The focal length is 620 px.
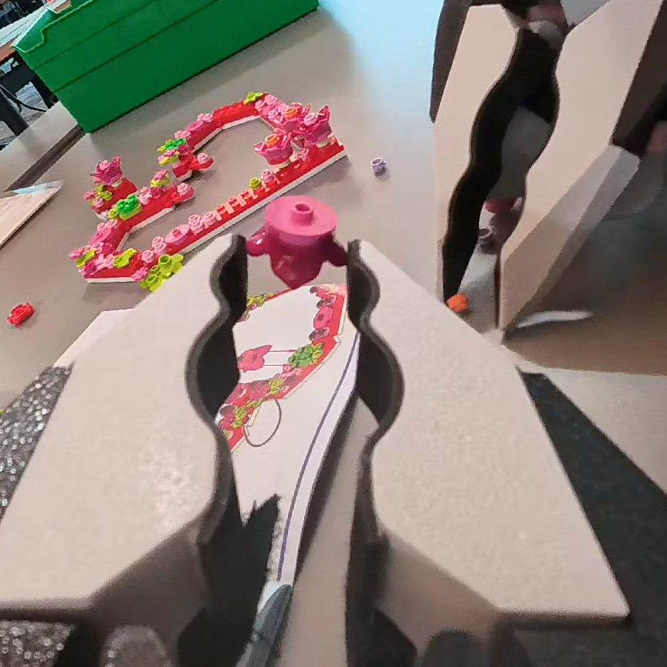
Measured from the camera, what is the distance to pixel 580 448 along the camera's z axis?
85mm

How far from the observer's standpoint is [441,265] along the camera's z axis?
0.222 metres

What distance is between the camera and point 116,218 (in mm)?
385

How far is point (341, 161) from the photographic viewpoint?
1.134 feet

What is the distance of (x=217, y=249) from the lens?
0.123 m

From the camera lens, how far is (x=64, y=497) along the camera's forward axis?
0.073 m

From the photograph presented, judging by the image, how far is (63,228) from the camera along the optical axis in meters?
0.448

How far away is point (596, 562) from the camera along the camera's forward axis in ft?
0.233

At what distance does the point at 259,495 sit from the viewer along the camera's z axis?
0.195 meters
